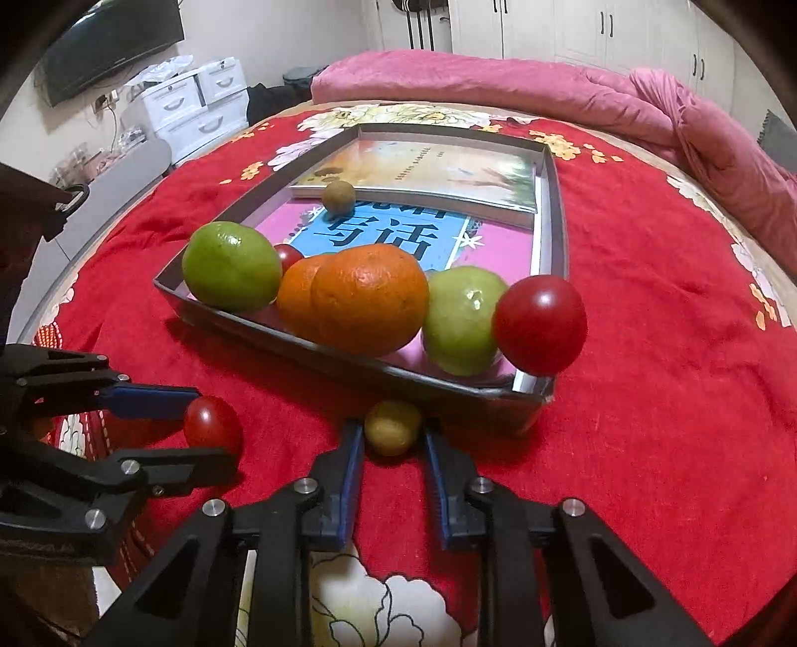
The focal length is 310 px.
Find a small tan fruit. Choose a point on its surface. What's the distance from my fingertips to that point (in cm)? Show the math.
Where the fingertips would meet: at (398, 432), depth ≈ 12.9 cm
Small tan fruit: at (391, 421), depth ≈ 11.0 cm
Forward = object depth - fingertip depth = 11.0 - 12.9 = -1.9 cm
Right of the fingertips ≈ -0.2 cm
Down from the fingertips ≈ -1.0 cm
Total distance = sqrt(forward^2 + right^2 + down^2) = sqrt((-1.9)^2 + (-0.2)^2 + (-1.0)^2) = 2.2 cm
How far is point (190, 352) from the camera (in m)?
0.15
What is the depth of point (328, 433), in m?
0.12
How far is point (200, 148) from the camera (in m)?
0.95
